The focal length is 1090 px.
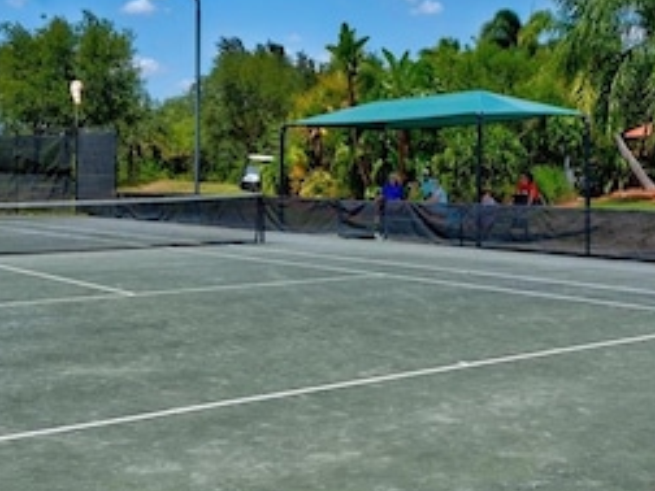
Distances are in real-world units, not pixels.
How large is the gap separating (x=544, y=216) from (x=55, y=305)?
11.4 meters

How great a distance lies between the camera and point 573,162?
1711 inches

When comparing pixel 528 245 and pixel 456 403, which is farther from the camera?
pixel 528 245

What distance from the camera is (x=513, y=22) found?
245 ft

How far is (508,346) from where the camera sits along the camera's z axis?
33.4ft

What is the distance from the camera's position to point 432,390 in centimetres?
809

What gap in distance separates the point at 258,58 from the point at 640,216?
53995 mm

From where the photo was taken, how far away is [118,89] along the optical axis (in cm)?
6110

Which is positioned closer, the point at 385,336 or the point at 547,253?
the point at 385,336

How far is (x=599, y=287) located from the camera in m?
15.5

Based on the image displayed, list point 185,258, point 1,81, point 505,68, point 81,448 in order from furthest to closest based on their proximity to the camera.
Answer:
point 1,81
point 505,68
point 185,258
point 81,448

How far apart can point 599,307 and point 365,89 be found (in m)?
30.3

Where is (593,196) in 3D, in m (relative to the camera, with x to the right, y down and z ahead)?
(10.32, -1.94, 42.85)

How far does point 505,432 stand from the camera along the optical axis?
22.3 feet

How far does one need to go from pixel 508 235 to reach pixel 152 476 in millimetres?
17276

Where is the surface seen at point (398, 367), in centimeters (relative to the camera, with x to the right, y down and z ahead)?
(58, 100, 905)

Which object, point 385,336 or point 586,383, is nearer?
point 586,383

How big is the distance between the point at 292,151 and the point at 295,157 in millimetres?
885

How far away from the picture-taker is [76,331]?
11.1 metres

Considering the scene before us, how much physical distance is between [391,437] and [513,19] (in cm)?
7093

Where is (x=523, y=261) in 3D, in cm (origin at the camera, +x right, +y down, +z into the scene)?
(353, 27, 1993)

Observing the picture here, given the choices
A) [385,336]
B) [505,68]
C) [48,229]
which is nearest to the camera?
[385,336]

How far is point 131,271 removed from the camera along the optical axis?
17.6 meters
